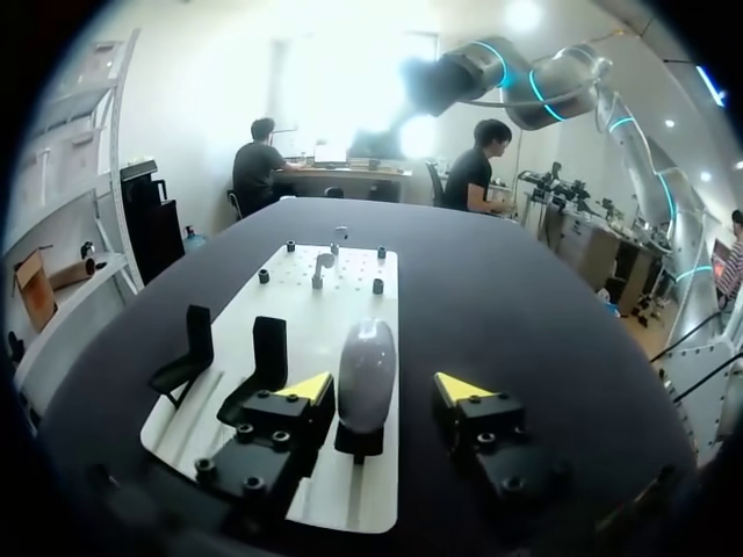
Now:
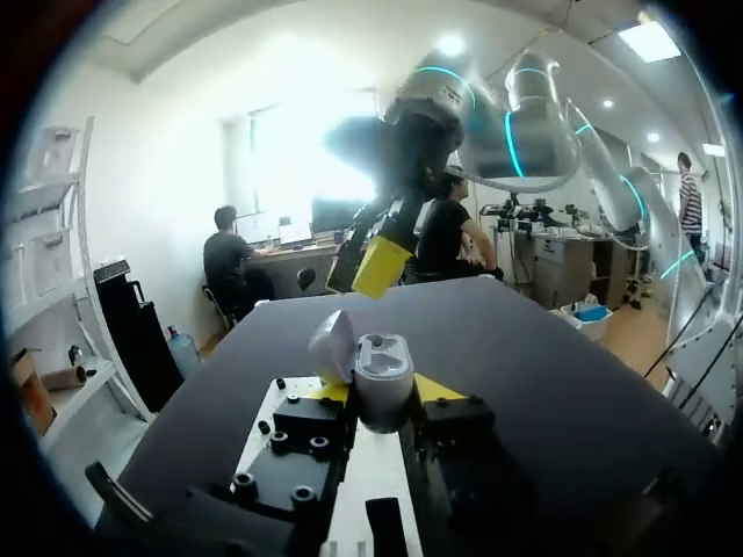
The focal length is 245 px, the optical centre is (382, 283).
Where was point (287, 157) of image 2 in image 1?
[335, 82]
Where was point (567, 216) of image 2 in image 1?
[602, 209]
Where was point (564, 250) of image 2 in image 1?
[591, 236]
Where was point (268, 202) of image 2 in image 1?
[307, 122]
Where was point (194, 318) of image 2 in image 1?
[214, 220]
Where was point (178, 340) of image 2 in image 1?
[193, 240]
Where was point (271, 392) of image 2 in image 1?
[279, 254]
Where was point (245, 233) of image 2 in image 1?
[280, 147]
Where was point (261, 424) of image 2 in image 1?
[261, 272]
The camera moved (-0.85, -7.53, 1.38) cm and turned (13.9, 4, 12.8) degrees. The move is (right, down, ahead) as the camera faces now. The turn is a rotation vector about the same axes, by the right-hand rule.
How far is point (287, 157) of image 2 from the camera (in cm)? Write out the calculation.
Same point in image 1: (335, 82)
Lens distortion: too large to triangulate
Estimated depth ≈ 248.9 cm
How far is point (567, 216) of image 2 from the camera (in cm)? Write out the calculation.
Same point in image 1: (602, 209)
Lens distortion: too large to triangulate
Estimated depth ≈ 211.8 cm
